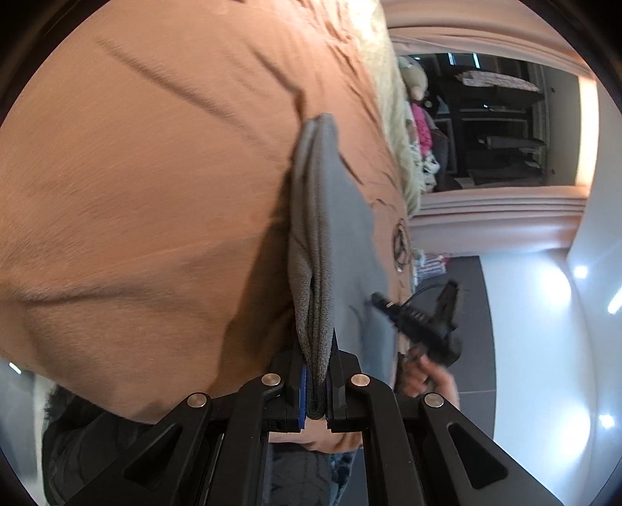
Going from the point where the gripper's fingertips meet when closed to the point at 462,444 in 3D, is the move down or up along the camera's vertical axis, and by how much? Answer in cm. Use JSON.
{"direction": "down", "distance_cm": 1.9}

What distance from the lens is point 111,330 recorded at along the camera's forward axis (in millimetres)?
80

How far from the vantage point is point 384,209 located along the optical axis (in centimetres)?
73.8

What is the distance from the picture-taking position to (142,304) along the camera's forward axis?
0.10 m

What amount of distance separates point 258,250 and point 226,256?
35 mm

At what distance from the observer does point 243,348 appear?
15.9 centimetres

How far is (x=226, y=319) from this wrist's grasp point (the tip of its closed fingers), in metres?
0.06

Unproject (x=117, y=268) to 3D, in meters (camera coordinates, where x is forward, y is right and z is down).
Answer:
(0.085, -0.092, -0.001)

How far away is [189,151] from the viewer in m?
0.12

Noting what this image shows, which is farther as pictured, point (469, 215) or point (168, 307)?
point (469, 215)

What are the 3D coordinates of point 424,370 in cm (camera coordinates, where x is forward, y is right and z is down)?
(27.3, 14.9, 13.4)

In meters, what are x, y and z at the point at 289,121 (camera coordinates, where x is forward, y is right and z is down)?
(0.241, -0.028, -0.172)

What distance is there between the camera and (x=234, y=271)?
6.20 inches

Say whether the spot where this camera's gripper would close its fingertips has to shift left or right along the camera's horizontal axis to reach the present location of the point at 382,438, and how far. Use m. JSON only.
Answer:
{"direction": "right", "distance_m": 0.019}

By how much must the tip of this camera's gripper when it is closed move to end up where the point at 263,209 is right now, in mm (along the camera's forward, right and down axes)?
(60, -40, -84)

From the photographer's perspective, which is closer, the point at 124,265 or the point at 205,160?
the point at 124,265

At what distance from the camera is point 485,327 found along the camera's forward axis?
5.047ft

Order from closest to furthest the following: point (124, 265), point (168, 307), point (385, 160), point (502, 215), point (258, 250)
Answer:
point (124, 265), point (168, 307), point (258, 250), point (385, 160), point (502, 215)

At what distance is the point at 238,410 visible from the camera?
6.2 centimetres

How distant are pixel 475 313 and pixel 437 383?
1.85 metres

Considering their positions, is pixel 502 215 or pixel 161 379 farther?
pixel 502 215

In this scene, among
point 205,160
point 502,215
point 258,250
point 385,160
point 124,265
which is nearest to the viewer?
point 124,265

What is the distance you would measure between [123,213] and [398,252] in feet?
3.10

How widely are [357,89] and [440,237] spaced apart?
162.8 centimetres

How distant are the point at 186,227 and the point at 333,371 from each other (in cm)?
10.8

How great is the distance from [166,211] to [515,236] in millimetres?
2433

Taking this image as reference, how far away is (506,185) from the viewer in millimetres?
1523
